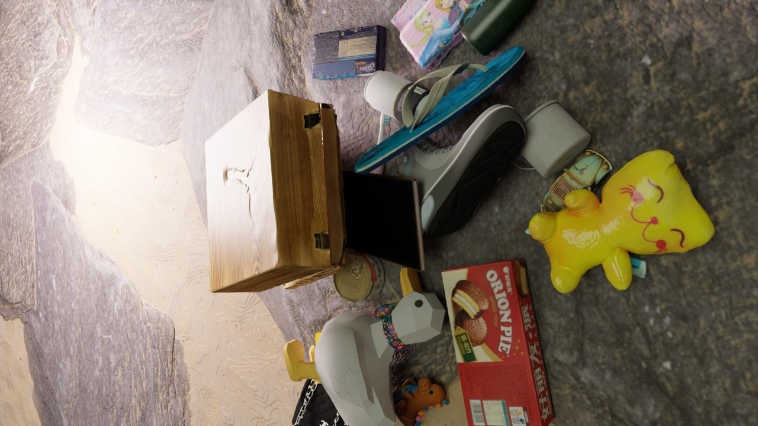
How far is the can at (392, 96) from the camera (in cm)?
87.8
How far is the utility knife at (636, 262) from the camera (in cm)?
74.0
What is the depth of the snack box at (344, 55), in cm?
96.2
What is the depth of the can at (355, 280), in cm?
94.7
